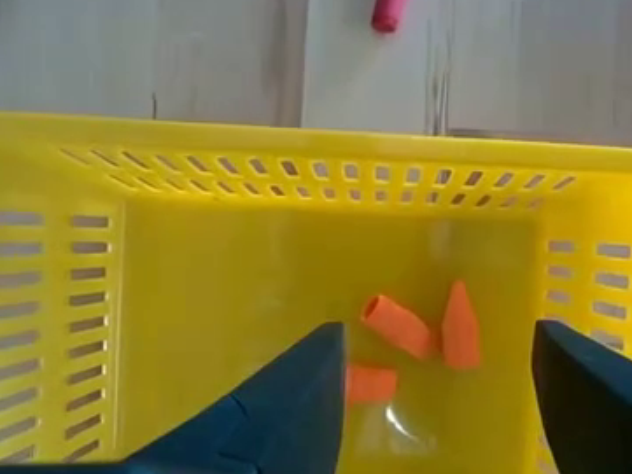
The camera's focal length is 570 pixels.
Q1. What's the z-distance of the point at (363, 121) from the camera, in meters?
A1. Around 0.169 m.

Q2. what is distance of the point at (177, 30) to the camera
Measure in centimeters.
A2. Around 17.5 cm.

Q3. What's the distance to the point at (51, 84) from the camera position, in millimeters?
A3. Around 179 mm.

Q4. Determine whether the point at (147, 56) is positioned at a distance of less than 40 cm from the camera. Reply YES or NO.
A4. YES.

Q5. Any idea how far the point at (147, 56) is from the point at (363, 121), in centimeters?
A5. Around 6.6 cm.

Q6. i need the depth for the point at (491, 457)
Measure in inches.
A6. Around 6.5 in.

